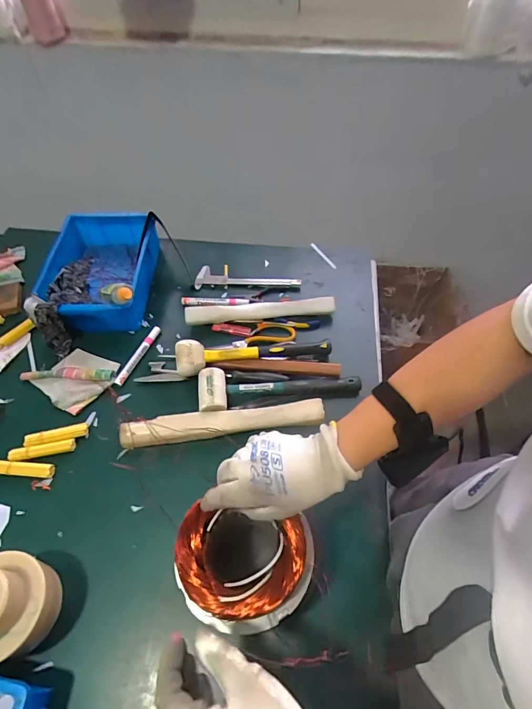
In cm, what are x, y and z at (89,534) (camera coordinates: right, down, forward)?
(-26.0, 26.6, 57.3)

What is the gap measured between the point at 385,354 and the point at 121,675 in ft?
3.152

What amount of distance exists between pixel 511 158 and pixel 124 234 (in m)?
1.213

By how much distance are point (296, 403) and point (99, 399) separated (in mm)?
354

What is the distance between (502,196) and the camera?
1.393 m

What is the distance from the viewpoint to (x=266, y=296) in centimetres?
83.8

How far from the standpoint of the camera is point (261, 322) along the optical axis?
2.594 feet

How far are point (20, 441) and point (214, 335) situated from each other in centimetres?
37.9

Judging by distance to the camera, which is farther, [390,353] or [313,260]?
[390,353]

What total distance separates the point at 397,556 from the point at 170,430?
377 millimetres

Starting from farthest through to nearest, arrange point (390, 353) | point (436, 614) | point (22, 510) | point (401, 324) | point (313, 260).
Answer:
point (401, 324) → point (390, 353) → point (313, 260) → point (22, 510) → point (436, 614)

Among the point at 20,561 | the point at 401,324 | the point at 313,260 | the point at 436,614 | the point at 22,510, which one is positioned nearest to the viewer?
the point at 436,614

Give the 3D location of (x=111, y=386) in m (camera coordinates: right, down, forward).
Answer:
(-0.281, 0.058, 0.705)

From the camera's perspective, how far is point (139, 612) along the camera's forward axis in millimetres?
520

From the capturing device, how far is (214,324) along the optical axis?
2.575 ft

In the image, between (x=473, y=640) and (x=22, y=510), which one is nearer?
(x=473, y=640)

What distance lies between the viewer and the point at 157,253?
940 millimetres

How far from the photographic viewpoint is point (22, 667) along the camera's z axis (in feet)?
1.583

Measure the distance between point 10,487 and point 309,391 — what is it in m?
0.508

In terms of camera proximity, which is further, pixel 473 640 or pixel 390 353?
pixel 390 353

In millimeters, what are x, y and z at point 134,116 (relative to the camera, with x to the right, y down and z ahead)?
(-438, -793, 1294)

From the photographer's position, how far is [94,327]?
2.519 ft

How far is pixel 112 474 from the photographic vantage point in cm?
62.6
